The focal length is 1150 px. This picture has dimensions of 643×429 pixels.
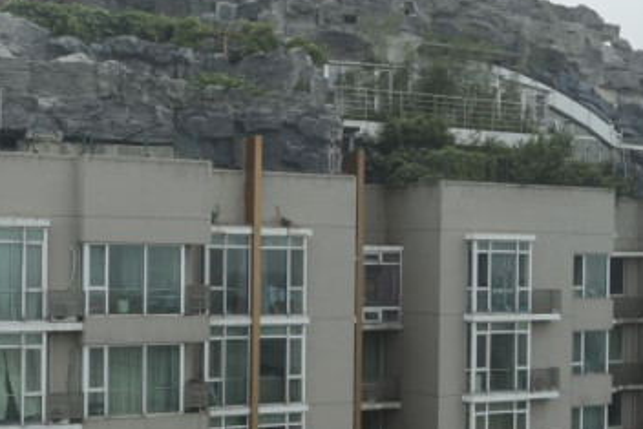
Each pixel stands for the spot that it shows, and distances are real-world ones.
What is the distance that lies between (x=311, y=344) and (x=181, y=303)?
10.3ft

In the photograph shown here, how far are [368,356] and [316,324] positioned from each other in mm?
2406

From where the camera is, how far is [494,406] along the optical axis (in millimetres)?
21284

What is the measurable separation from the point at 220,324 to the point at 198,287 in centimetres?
111

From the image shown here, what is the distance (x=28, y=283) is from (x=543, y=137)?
11.9 m

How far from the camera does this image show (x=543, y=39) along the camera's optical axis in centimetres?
3336

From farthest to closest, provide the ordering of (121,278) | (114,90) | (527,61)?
(527,61) > (114,90) > (121,278)

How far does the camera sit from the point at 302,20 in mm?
29377

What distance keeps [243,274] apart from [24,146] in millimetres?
4138

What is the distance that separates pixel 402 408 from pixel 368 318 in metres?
1.83

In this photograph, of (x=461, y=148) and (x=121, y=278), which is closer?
(x=121, y=278)

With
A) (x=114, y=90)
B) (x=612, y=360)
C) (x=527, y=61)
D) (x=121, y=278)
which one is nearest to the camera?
(x=121, y=278)

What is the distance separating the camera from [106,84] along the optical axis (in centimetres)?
2034

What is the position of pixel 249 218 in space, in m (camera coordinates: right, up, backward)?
(-1.22, -0.06, -19.31)

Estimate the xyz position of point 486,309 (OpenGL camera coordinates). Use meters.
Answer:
(3.05, -1.76, -21.31)

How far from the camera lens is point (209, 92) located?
2136cm

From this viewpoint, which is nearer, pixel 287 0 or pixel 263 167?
pixel 263 167

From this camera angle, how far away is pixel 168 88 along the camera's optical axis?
833 inches

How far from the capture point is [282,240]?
64.2 feet

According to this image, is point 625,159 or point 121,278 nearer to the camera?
point 121,278

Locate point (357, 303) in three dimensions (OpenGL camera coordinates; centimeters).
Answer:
(65, -164, -2104)

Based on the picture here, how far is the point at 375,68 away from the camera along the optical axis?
26714mm

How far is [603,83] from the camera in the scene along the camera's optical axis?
34.0 metres
